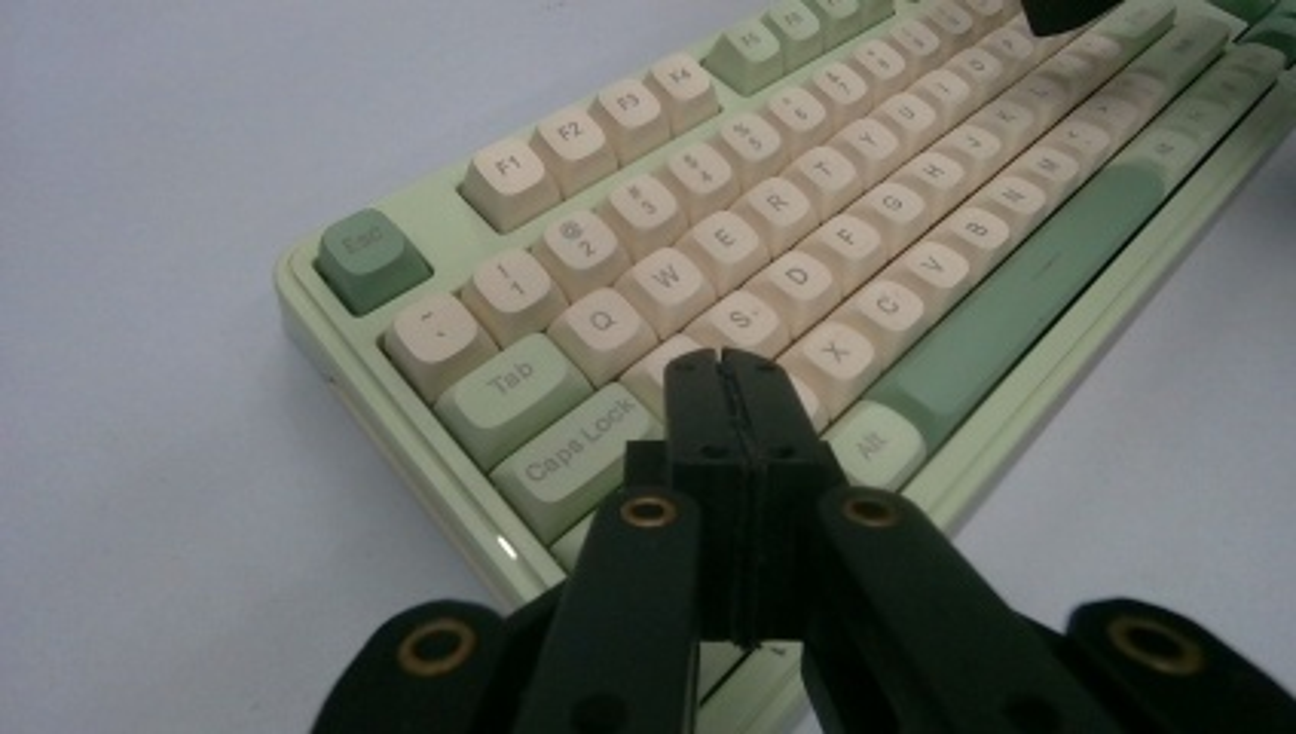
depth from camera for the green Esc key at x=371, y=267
about 13.9 centimeters

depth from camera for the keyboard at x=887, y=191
about 17.0 centimeters

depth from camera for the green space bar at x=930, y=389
about 14.0 centimeters

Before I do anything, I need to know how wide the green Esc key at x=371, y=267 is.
about 1.9 centimeters

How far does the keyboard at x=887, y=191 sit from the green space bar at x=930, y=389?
about 5.9 centimeters

